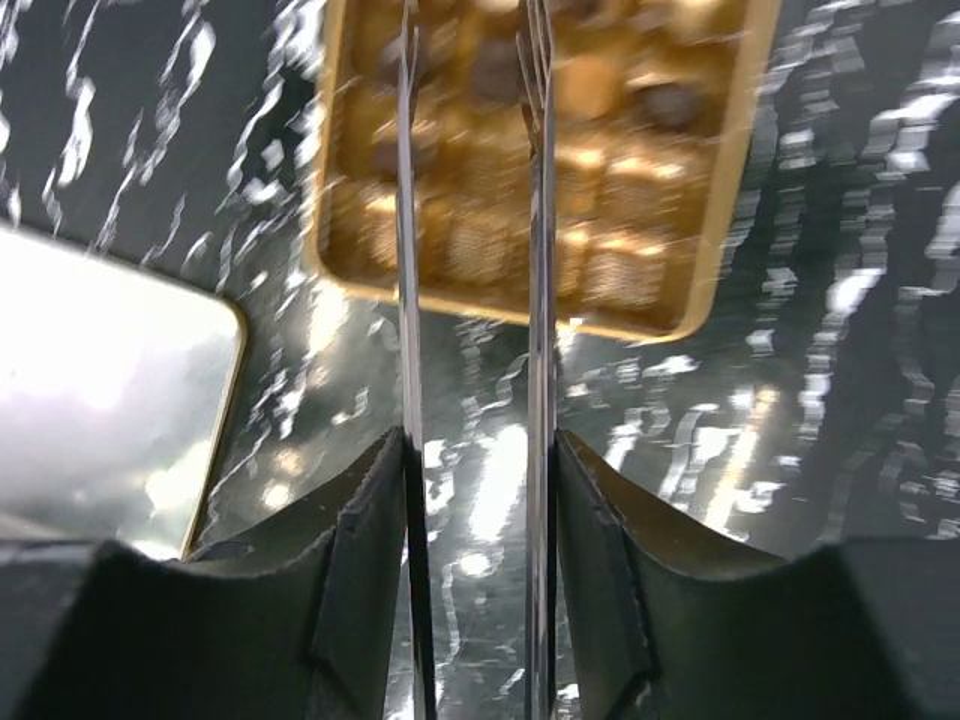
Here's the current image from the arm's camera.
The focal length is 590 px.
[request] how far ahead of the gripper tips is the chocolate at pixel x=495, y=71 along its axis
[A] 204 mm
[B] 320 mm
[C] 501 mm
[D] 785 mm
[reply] [A] 204 mm
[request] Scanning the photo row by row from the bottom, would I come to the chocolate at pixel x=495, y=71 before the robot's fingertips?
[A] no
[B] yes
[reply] [A] no
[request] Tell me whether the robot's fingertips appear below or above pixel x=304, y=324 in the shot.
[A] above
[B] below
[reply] [B] below
